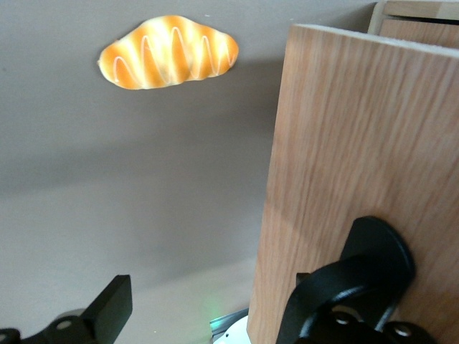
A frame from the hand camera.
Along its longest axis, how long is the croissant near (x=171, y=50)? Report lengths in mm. About 131 mm.
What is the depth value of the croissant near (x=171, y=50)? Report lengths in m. Depth: 0.252 m.
